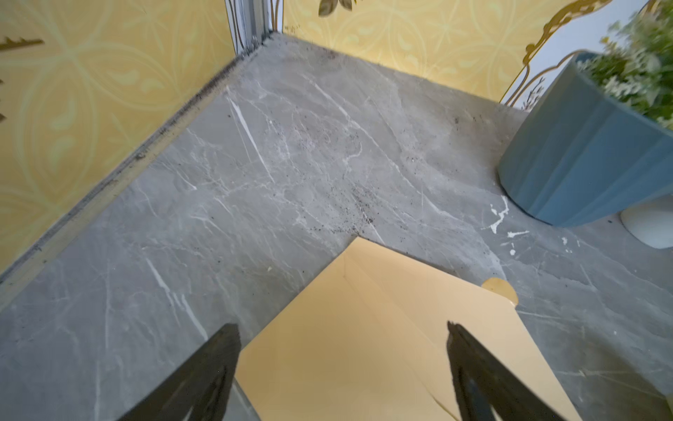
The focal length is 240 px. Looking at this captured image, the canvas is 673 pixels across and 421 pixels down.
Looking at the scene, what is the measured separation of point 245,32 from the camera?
406 mm

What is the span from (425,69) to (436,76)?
23 mm

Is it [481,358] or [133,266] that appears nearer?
[481,358]

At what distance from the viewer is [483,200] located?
267mm

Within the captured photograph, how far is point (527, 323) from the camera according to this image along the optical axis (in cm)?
19.7

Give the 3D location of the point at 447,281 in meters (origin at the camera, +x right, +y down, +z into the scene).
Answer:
(0.093, 0.062, 0.201)

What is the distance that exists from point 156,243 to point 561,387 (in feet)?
1.037

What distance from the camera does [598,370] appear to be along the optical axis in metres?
0.185

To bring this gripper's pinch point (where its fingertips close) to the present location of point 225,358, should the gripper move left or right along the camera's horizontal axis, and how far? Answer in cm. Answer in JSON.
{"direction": "left", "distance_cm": 4.2}

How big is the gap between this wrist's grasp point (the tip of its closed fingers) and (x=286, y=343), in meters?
0.082

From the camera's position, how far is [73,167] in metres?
0.219

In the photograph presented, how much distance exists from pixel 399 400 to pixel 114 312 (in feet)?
0.642

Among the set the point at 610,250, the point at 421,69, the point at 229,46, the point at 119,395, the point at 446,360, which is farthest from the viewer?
the point at 421,69

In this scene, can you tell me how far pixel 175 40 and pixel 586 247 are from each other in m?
0.534

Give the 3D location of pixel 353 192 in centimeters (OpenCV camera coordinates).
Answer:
(1.6, -1.1, 24.3)

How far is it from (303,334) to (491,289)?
0.138m

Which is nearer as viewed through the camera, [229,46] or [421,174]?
[421,174]

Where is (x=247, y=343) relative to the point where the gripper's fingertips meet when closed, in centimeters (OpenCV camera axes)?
(-6.1, 3.8, 6.3)

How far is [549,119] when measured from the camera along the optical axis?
214 millimetres

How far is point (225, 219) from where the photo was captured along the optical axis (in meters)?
0.204

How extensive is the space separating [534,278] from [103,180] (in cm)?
43.3

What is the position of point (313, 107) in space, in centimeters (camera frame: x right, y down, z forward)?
(-3.2, -11.9, 31.0)

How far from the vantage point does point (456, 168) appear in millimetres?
289

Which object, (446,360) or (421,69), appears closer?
(446,360)

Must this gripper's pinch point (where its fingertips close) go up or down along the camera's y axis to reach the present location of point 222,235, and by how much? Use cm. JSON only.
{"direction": "up", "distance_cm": 2.6}

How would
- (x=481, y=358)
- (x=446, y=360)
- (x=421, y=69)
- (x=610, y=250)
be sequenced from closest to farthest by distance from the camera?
(x=481, y=358) → (x=446, y=360) → (x=610, y=250) → (x=421, y=69)

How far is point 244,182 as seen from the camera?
228 mm
